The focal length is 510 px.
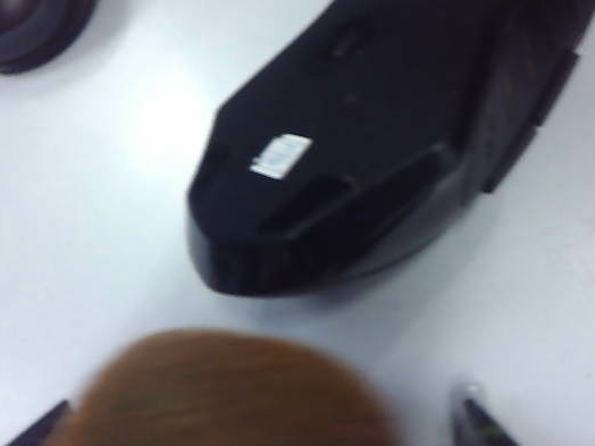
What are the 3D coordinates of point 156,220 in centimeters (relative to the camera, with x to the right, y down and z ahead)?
(-3.9, -0.1, 14.4)

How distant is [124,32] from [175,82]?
0.128ft

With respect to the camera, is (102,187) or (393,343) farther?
(102,187)

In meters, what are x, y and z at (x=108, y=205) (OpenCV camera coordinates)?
(-0.054, -0.005, 0.150)

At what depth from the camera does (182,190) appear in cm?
14.8

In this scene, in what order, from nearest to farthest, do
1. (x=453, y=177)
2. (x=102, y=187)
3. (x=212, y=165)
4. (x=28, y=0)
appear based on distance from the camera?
(x=453, y=177) < (x=212, y=165) < (x=102, y=187) < (x=28, y=0)

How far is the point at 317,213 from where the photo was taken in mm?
86

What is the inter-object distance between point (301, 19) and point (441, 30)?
0.093m

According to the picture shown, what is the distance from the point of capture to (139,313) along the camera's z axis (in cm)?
13.0

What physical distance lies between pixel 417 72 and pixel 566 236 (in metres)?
0.057

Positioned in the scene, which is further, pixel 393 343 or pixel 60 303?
pixel 60 303

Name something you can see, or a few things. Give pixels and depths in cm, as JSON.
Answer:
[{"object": "kiwi", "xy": [220, 402], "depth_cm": 6.5}, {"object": "upside-down mouse", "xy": [378, 129], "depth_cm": 8.8}]

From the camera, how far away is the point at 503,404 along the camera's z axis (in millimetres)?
103

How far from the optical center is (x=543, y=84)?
10.0 cm

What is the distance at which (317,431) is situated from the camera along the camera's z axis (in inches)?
2.55

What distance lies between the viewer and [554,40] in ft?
0.326

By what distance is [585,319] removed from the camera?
108mm

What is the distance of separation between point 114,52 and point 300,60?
0.100m
